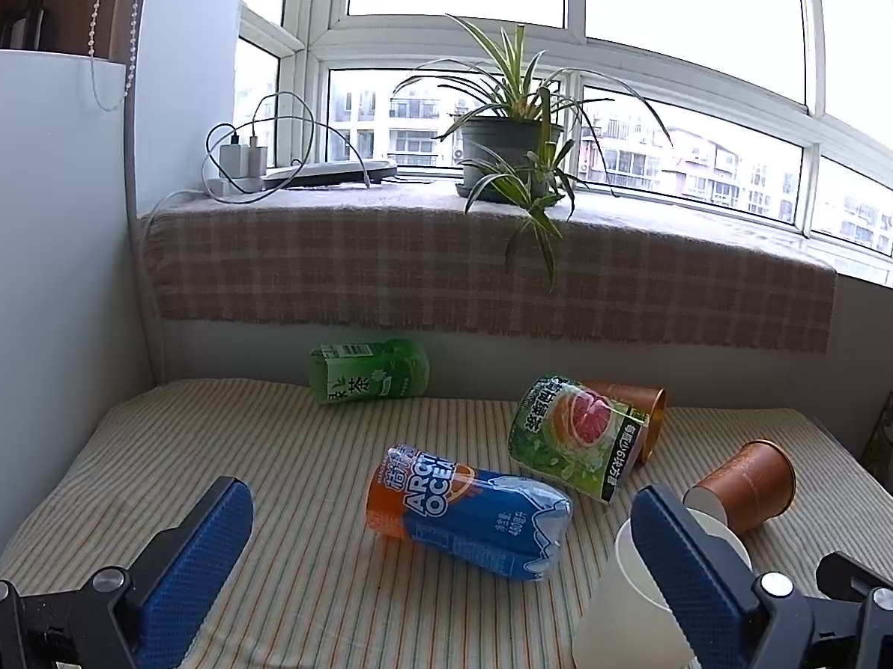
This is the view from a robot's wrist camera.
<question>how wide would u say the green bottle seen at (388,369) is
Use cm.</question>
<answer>about 5.6 centimetres</answer>
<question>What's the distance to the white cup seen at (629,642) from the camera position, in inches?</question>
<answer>about 6.8 inches</answer>
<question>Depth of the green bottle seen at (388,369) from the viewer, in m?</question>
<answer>about 0.462 metres</answer>
